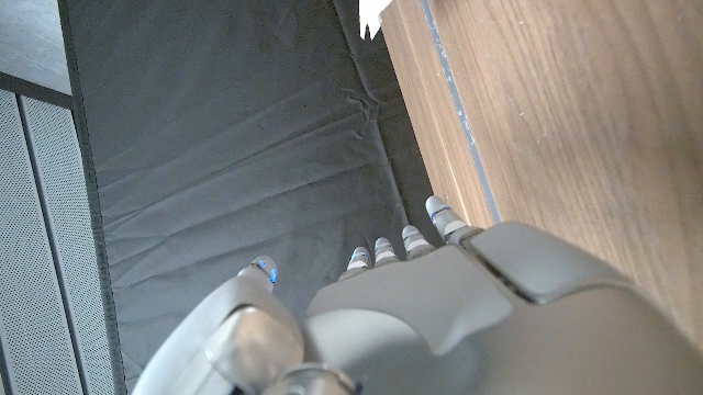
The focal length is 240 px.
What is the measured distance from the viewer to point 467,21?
0.672ft

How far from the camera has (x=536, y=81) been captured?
0.496ft

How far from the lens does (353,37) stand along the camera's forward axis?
556 mm

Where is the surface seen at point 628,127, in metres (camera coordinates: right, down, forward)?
(0.124, -0.031, 0.107)

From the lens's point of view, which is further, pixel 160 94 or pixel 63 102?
pixel 63 102

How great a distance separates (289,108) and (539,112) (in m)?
0.51

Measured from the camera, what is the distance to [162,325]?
586 millimetres

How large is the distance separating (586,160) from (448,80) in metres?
0.18

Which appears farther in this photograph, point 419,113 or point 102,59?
point 102,59

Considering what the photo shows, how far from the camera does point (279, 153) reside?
56.7cm

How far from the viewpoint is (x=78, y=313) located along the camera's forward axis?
3.460 ft

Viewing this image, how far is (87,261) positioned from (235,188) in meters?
1.03

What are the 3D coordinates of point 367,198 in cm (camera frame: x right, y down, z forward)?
(4.6, -1.2, 53.1)

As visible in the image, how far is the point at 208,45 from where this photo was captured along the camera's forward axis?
62.6 centimetres

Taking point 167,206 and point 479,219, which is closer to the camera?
point 479,219

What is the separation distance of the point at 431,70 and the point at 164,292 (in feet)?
2.34

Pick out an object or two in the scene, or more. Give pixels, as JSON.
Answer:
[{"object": "cloth", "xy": [374, 17]}]

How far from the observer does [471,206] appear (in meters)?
0.33
